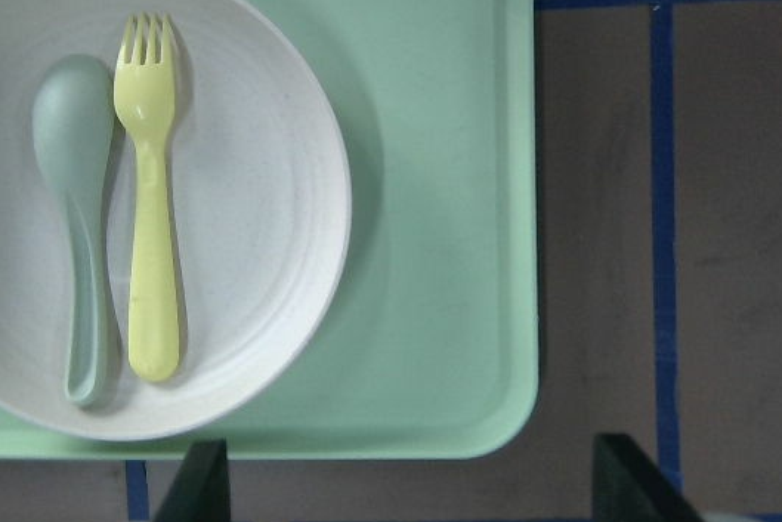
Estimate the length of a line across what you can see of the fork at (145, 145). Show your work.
Physical size ≈ 16.0 cm
Endpoints: (143, 14), (149, 380)
Size in pixels = sqrt((149 - 143)^2 + (380 - 14)^2) = 366 px
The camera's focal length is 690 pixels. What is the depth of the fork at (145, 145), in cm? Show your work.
Depth = focal length * physical size / size in pixels = 690 * 16.0 / 366 = 30.2 cm
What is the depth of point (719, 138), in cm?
30.0
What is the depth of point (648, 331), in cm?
30.5
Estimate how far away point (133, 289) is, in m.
0.30
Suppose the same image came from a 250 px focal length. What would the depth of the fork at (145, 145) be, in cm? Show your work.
Depth = focal length * physical size / size in pixels = 250 * 16.0 / 366 = 10.9 cm
